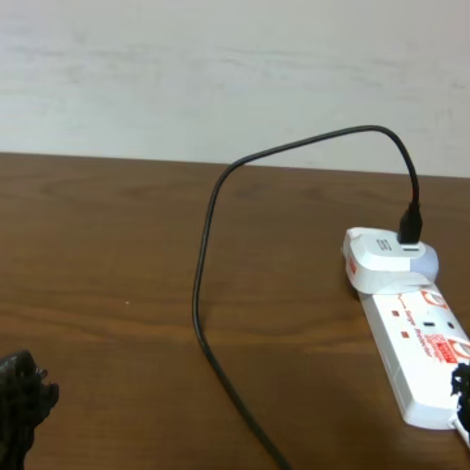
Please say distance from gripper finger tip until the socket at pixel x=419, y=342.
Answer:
9.4 inches.
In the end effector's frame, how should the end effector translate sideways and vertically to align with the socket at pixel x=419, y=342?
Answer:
Right 4.8 inches, down 4.8 inches.
